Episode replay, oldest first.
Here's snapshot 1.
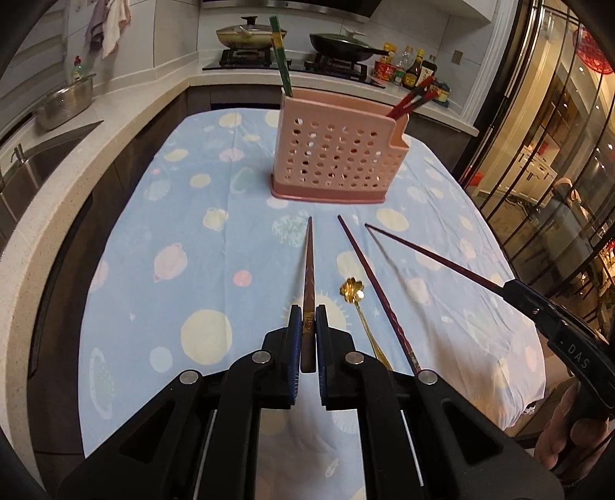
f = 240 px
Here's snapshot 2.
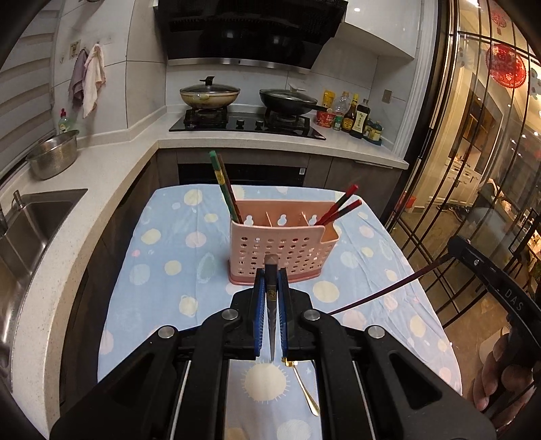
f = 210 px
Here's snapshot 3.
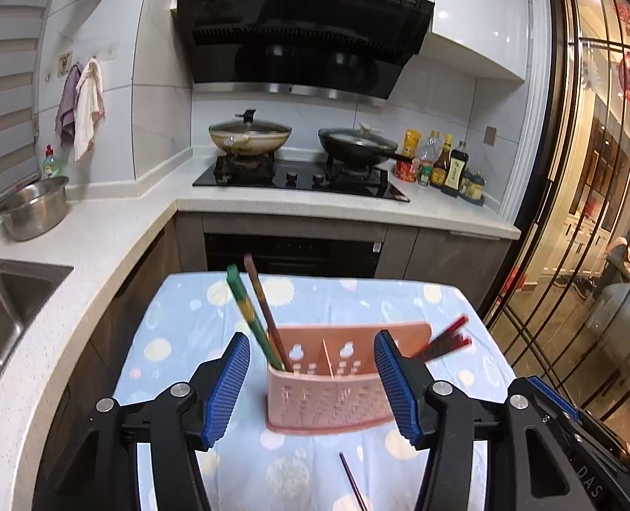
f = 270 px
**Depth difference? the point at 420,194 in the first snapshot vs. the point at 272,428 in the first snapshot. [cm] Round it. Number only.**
26

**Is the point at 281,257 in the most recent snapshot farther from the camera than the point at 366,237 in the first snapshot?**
yes

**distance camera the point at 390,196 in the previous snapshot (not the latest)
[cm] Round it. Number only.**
117

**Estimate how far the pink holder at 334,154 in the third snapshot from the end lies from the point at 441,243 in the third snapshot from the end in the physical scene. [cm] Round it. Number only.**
22

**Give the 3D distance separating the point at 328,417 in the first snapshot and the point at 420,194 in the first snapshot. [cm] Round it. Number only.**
41

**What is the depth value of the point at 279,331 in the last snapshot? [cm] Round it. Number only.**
27

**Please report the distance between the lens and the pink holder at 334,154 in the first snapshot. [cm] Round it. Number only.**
28

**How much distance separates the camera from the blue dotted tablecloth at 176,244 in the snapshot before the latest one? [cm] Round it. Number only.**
41

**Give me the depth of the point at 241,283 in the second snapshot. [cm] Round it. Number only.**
36

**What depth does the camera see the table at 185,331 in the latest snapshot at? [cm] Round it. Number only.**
40

